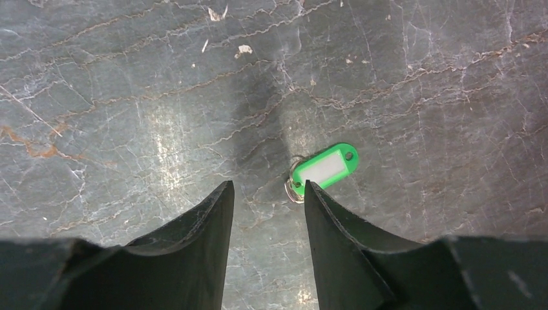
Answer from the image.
Operator: Estimate how far from the lens the spot at (103, 239) is. Measure in cm. Answer in JSON.
Robot: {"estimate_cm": 18.6}
Operator: Compute the depth of the green key in camera coordinates. Measure in cm. Answer in JSON.
Robot: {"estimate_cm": 18.2}
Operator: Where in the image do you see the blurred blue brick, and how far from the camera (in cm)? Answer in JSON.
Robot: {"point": null, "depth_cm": null}
